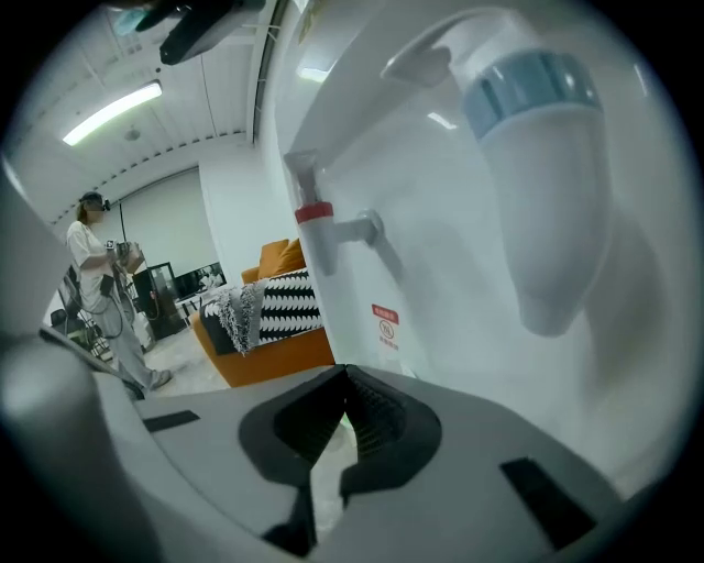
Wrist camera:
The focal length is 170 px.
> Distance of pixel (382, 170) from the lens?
3.6 in
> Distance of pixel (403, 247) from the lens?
4.0 in
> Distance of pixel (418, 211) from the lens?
3.3 in
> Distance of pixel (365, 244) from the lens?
5.3 in
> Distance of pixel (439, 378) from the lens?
4.4 in
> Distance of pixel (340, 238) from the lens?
4.8 in
